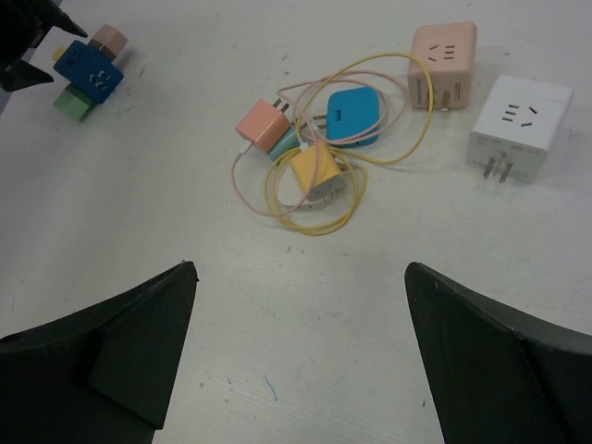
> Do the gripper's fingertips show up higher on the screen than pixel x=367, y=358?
Yes.
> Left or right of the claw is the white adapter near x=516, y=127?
The answer is right.
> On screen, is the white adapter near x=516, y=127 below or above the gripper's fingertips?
The white adapter near x=516, y=127 appears above the gripper's fingertips in the camera image.
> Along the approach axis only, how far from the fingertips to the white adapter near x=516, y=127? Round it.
Around 16 cm forward.
